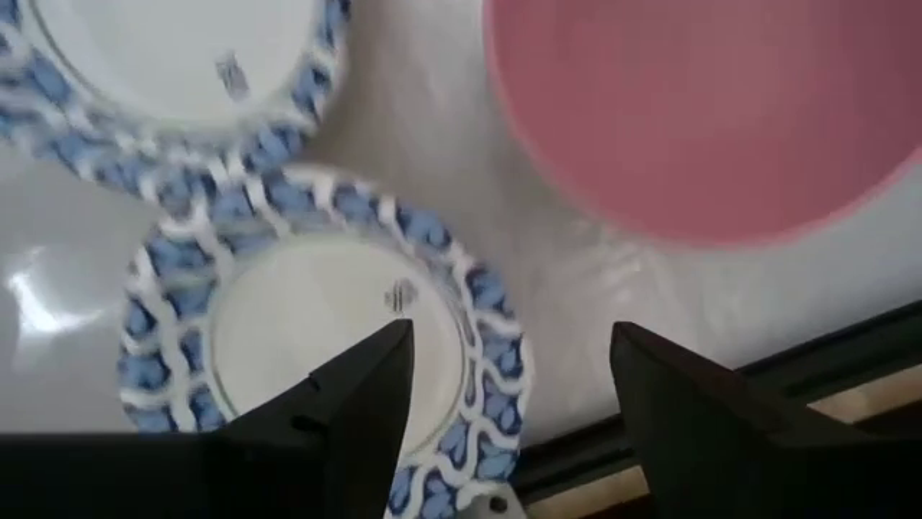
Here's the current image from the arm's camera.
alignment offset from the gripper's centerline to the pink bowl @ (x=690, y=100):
90 mm right and 51 mm up
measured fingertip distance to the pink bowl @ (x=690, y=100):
163 mm
